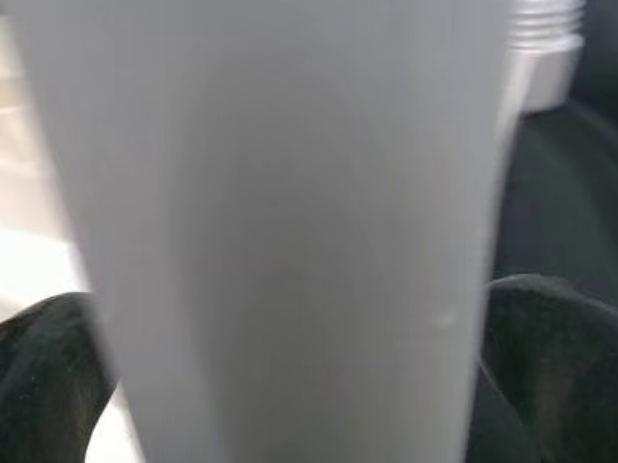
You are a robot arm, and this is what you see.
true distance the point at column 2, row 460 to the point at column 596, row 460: 6.3 cm
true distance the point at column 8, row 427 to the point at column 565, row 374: 6.3 cm
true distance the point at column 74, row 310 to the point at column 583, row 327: 6.1 cm
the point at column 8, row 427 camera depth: 6.0 cm
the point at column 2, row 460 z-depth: 5.7 cm
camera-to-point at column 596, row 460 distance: 7.0 cm
